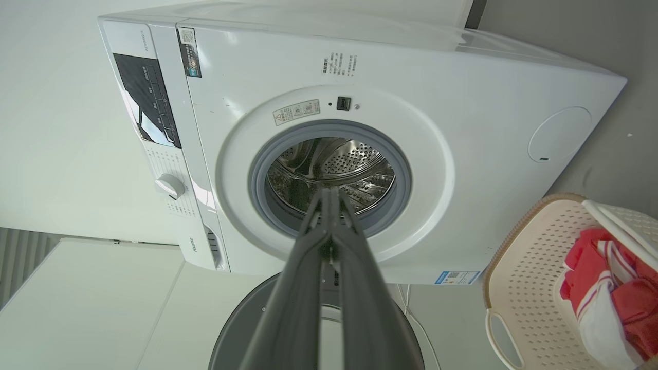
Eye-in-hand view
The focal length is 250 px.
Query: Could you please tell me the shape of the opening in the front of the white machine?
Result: Round
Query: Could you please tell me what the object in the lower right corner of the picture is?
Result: It is a laundry basket with red and white fabric in it.
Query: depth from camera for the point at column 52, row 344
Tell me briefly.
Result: Roughly 101.7 centimetres from the viewpoint.
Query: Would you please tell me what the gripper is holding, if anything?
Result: The gripper does not appear to be holding anything.
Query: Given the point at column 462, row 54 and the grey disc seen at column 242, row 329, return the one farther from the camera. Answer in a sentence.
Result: I'd go with the grey disc seen at column 242, row 329.
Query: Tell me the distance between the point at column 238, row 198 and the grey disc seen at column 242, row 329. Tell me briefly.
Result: Roughly 30.1 centimetres.
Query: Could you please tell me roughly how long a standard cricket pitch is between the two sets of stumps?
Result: A standard cricket pitch is about 20 metres, or 22 yards, long between the stumps.
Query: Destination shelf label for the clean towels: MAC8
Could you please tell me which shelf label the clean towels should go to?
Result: Shelf MAC8
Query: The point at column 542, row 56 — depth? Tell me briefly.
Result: Looks like 42.3 centimetres.
